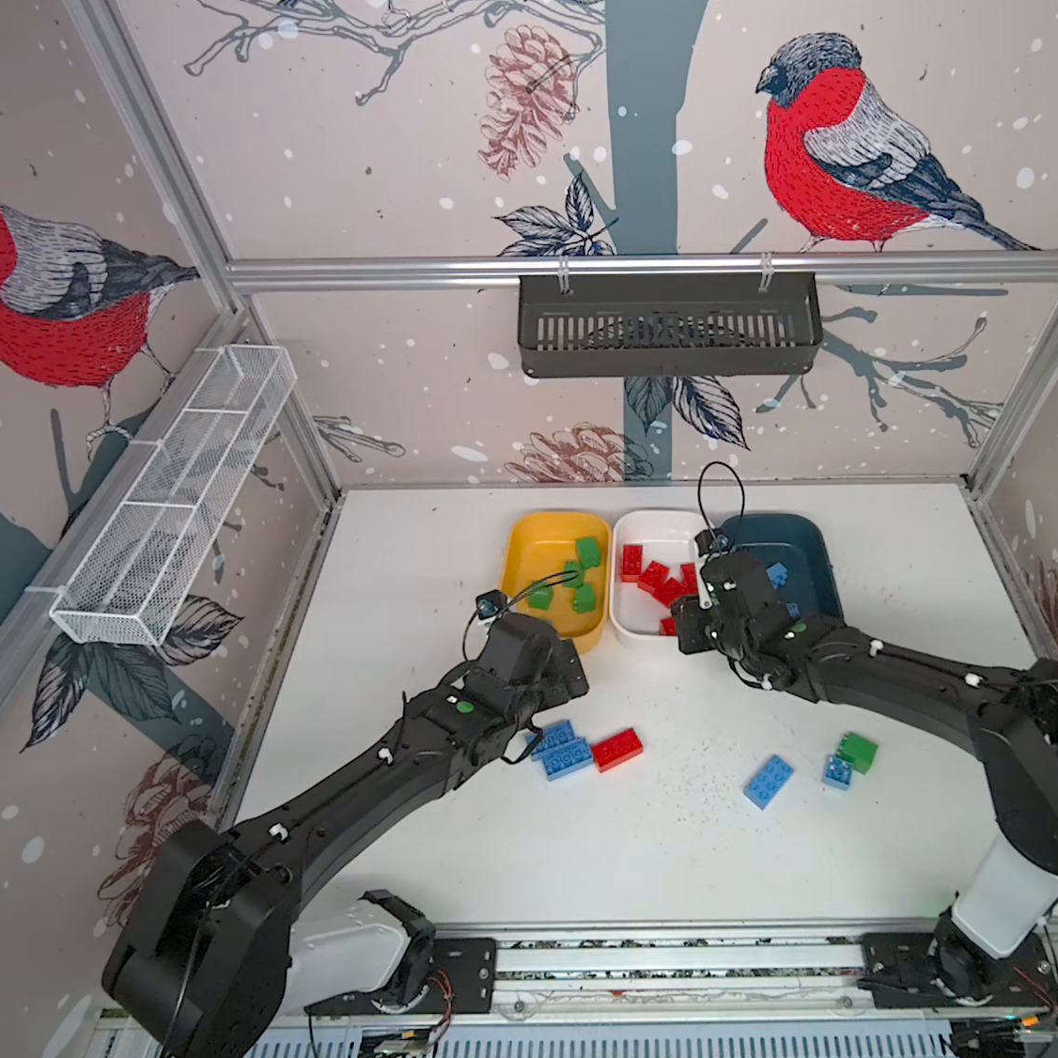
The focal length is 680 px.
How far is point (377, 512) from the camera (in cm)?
121.8
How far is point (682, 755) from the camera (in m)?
0.911
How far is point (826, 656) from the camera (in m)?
0.624
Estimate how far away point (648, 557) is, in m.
1.114
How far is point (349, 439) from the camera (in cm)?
119.8
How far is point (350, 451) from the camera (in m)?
1.218
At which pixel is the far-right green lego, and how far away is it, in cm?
(861, 753), 88.9 cm
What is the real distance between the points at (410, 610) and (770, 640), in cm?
60.4
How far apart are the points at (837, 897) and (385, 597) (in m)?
0.767
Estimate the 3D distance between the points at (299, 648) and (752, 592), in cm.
71.1
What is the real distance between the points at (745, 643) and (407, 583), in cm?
60.7
